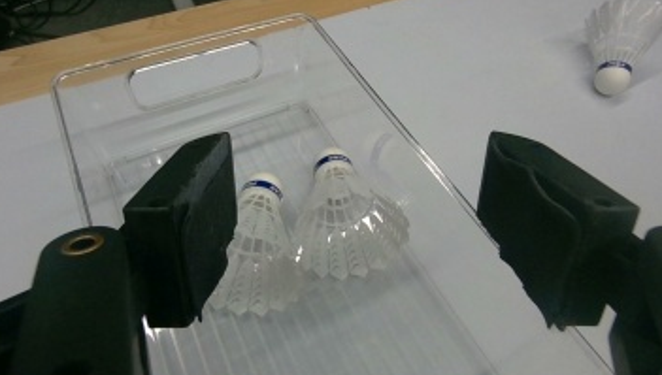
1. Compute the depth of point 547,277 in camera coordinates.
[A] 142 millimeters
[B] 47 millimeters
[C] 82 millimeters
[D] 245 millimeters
C
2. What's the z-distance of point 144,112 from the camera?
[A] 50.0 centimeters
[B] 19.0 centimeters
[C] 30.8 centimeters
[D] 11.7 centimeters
C
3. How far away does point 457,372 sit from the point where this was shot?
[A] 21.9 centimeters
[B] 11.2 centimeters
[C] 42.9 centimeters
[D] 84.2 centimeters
A
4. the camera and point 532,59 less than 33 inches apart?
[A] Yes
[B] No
A
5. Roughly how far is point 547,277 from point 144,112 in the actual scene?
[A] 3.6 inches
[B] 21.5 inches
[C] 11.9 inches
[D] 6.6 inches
C
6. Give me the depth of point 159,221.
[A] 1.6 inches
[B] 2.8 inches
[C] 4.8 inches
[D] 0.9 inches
B
